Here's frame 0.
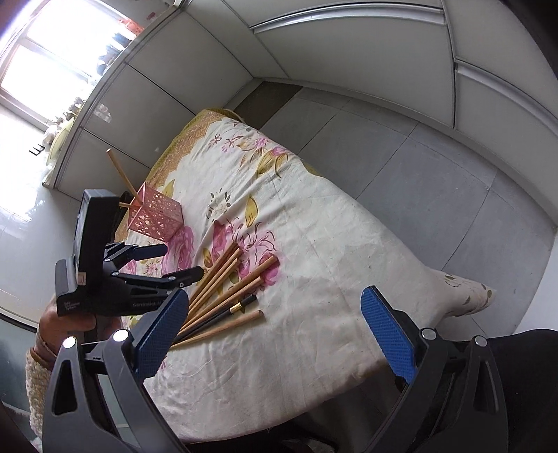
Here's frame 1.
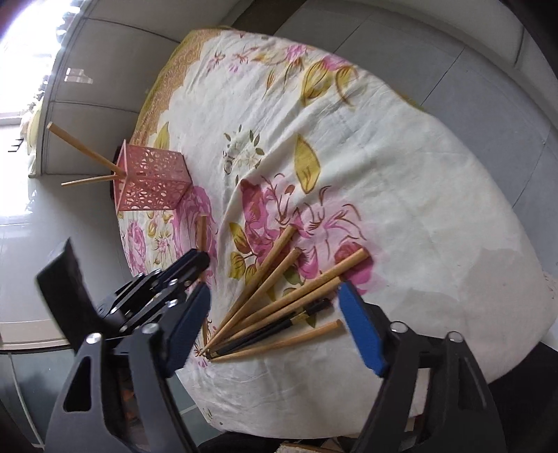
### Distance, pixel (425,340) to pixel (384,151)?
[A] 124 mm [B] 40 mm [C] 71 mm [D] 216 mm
A

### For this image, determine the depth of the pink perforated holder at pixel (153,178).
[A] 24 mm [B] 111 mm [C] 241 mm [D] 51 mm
C

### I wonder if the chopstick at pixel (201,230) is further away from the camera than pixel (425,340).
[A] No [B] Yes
B

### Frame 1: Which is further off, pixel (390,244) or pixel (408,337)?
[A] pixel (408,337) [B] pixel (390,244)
B

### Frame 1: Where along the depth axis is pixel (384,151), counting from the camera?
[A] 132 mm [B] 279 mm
A

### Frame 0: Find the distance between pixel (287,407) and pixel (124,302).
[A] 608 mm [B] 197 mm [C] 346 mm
B

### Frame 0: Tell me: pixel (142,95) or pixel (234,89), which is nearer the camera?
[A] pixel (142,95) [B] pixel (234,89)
A

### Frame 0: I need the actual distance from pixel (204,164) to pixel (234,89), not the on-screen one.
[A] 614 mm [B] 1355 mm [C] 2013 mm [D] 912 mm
D

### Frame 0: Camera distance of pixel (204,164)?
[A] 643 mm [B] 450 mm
B

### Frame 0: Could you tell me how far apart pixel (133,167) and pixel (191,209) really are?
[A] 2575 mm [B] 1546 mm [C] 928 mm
C

